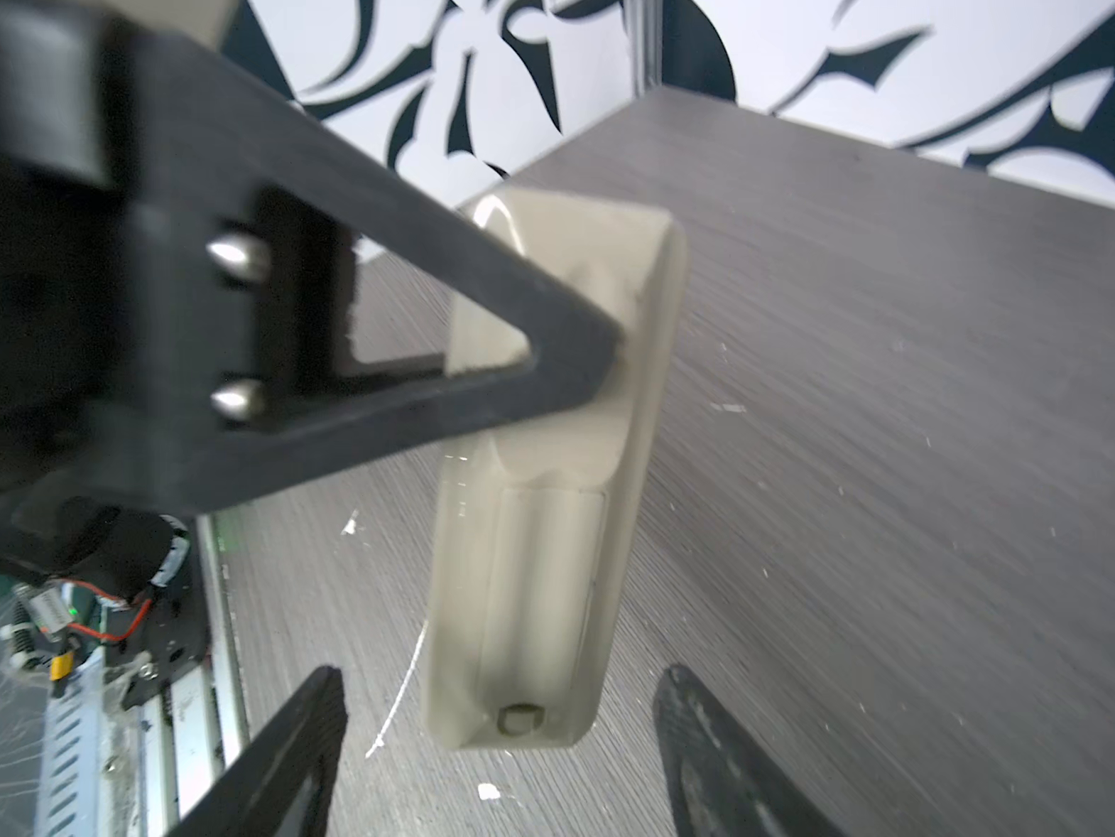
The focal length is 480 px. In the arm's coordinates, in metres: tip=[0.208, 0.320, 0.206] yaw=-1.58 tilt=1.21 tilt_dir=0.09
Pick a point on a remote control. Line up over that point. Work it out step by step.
Remote control: pixel (552, 500)
Going straight down, the gripper lands at: (508, 700)
Error right in the picture: about 0.018 m
Error up in the picture: about 0.023 m
Picture right, in the arm's axes = (cos(yaw), sin(yaw)) = (cos(-1.58), sin(-1.58)) = (-0.009, -1.000)
Picture up, in the arm's axes = (-sin(yaw), cos(yaw)) = (1.000, -0.009)
Move = error right * picture right + error up * picture up = 0.018 * (-0.009, -1.000) + 0.023 * (1.000, -0.009) = (0.023, -0.018) m
New position = tip + move = (0.208, 0.320) + (0.023, -0.018) = (0.231, 0.302) m
Distance to move = sqrt(0.023^2 + (-0.018)^2) = 0.029 m
Already lined up (within 0.02 m)? 0.029 >= 0.02, so no
